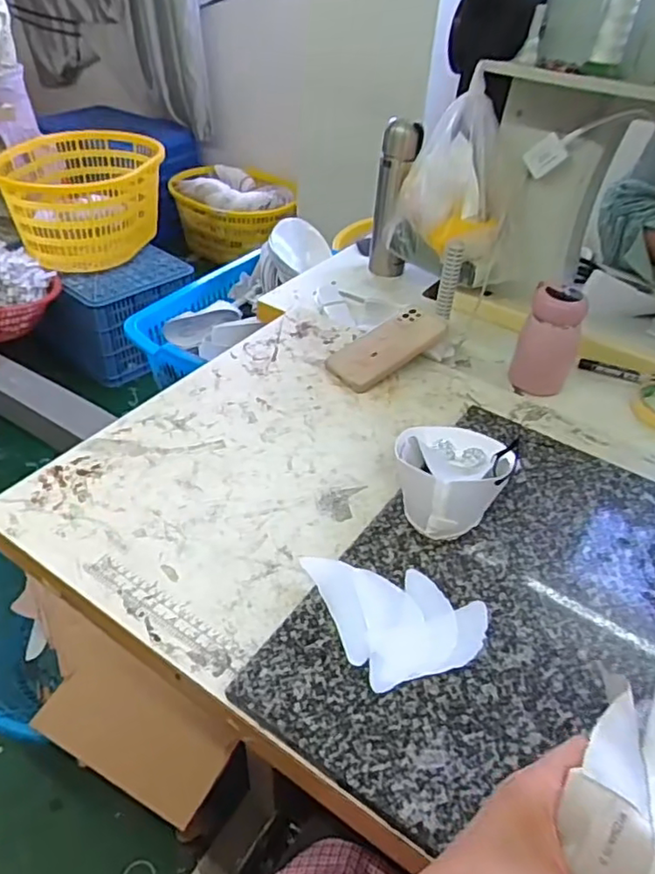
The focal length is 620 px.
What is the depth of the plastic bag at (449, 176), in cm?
91.4
